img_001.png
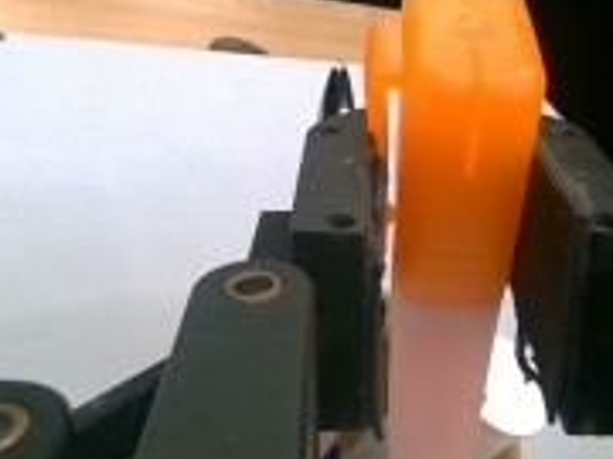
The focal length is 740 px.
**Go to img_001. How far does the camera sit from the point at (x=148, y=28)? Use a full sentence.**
Seen from the camera, the point at (x=148, y=28) lies at a depth of 41.6cm.

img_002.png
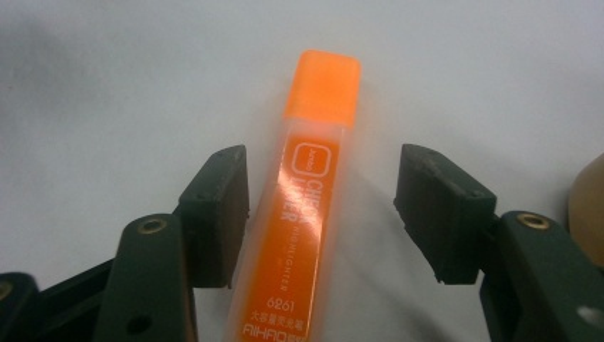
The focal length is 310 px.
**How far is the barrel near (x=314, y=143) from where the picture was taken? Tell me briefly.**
The camera is separated from the barrel near (x=314, y=143) by 10.4cm.

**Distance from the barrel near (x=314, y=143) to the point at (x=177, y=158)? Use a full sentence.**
The segment joining the point at (x=177, y=158) and the barrel near (x=314, y=143) has a length of 5.5cm.

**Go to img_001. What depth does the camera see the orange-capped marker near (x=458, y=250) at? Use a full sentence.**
Relative to the camera, the orange-capped marker near (x=458, y=250) sits at a depth of 9.1cm.

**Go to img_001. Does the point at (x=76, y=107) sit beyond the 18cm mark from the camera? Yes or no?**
Yes

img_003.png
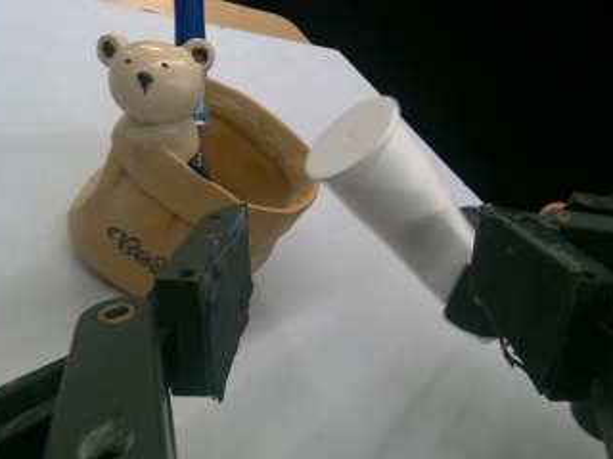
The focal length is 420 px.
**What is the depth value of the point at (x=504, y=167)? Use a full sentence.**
The point at (x=504, y=167) has a depth from the camera of 103.2cm.

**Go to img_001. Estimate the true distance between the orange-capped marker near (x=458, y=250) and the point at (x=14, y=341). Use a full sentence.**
distance from the orange-capped marker near (x=458, y=250) to the point at (x=14, y=341) is roughly 18.2cm

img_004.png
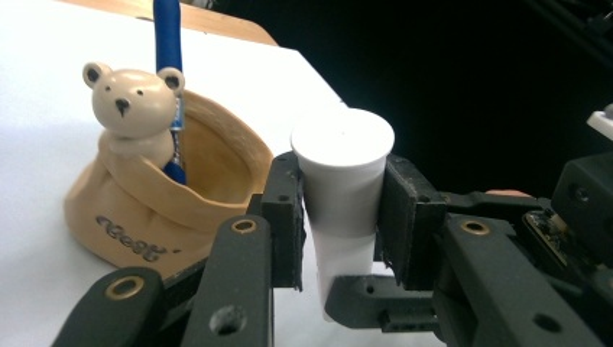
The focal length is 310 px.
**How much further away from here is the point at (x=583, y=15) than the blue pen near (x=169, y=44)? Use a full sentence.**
Seen from the camera, the point at (x=583, y=15) lies further off than the blue pen near (x=169, y=44) by about 66.9cm.

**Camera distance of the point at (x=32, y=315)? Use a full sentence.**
From the viewpoint of this photo, the point at (x=32, y=315) is 13.2cm away.

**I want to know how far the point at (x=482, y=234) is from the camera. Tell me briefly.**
From the lens, the point at (x=482, y=234) is about 6.8cm away.

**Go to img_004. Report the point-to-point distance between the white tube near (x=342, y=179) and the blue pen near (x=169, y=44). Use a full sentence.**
The vector from the white tube near (x=342, y=179) to the blue pen near (x=169, y=44) has a length of 10.8cm.

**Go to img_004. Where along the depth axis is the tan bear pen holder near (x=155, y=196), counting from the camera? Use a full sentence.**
The estimated depth of the tan bear pen holder near (x=155, y=196) from the camera is 12.5cm.

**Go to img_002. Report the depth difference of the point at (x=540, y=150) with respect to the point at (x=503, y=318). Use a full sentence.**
Behind the point at (x=503, y=318), at a greater camera distance, sits the point at (x=540, y=150), by 6.3cm.

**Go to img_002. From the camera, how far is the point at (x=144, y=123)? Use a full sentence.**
The distance between the lens and the point at (x=144, y=123) is 12.9cm.

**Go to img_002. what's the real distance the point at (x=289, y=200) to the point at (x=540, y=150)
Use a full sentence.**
The distance from the point at (x=289, y=200) to the point at (x=540, y=150) is 10.9cm.

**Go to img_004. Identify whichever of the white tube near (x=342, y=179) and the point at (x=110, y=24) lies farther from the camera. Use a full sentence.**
Of the two, the white tube near (x=342, y=179) and the point at (x=110, y=24), the farther is the point at (x=110, y=24).

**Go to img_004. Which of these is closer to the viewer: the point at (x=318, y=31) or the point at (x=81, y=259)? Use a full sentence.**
Looking at the point at (x=318, y=31) and the point at (x=81, y=259), what sits nearer the lens is the point at (x=81, y=259).

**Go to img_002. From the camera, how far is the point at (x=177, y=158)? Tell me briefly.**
Measured from the camera, the point at (x=177, y=158) is 12.0cm away.

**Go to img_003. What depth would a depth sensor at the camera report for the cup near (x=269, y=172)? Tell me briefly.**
Measured from the camera, the cup near (x=269, y=172) is 19.6cm away.

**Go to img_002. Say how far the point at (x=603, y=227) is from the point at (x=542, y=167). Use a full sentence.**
From the point at (x=603, y=227) to the point at (x=542, y=167) it is 3.7cm.

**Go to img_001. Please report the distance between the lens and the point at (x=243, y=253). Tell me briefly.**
The camera is separated from the point at (x=243, y=253) by 30.5cm.

